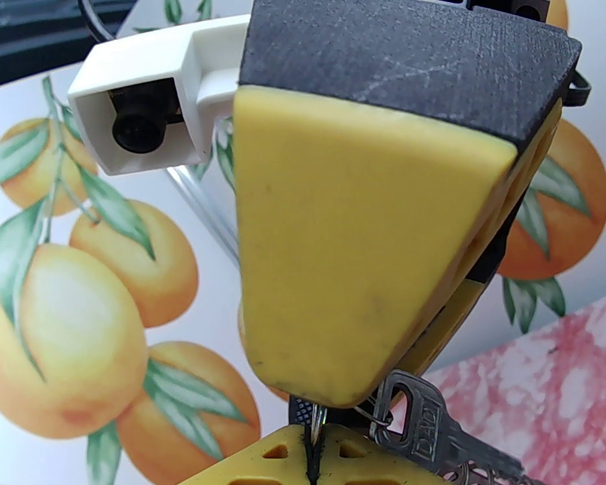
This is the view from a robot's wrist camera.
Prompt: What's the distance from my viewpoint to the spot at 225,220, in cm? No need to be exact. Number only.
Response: 87

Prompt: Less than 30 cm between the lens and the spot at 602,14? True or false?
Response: false

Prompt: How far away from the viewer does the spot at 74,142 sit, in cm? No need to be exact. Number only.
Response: 74

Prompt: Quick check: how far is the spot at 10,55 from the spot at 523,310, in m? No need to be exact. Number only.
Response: 2.75

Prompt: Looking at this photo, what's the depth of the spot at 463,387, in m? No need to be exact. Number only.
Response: 0.64

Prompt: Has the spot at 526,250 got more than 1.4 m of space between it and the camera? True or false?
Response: false

